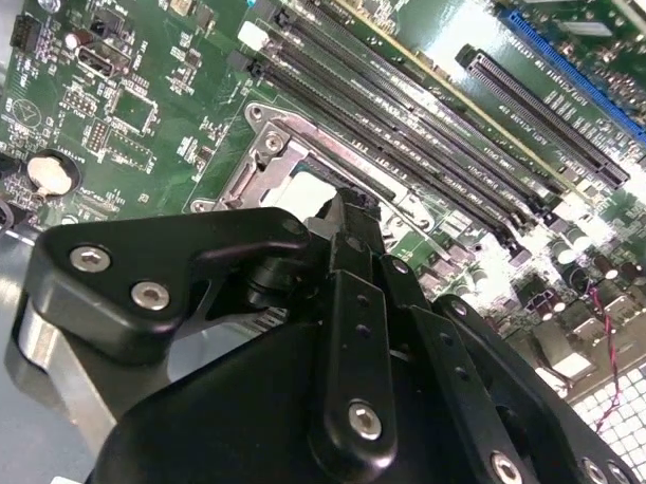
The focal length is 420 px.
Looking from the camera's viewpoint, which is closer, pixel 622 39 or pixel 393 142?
pixel 622 39

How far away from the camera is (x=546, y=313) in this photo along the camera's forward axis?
0.22m

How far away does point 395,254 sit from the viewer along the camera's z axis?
0.704ft

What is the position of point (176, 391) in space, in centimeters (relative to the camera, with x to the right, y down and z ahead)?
(-2.2, 2.2, 6.2)

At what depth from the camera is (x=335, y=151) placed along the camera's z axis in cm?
18.5

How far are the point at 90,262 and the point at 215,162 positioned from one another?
0.423ft

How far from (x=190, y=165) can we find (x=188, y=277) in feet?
0.42

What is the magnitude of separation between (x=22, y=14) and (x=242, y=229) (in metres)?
0.14

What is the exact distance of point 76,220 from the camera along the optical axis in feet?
0.69

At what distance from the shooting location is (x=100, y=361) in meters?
0.07

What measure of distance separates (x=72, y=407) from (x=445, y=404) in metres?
0.06

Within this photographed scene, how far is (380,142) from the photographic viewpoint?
7.13 inches

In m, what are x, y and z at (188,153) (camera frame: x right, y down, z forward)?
(-0.061, -0.040, 0.190)

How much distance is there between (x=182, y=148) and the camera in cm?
18.9

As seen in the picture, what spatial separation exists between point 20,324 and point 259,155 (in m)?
0.13

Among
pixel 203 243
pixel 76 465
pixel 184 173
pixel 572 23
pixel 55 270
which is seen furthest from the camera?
pixel 184 173

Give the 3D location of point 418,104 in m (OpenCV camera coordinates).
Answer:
(0.039, -0.057, 0.172)

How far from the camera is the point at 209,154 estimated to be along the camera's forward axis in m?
0.19

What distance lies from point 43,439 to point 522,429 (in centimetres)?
16.6

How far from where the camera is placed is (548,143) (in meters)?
0.18

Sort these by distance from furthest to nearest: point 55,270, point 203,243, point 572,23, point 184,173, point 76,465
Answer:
point 184,173, point 76,465, point 572,23, point 203,243, point 55,270

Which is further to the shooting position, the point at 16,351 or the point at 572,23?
the point at 572,23

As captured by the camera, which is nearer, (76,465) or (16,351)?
(16,351)
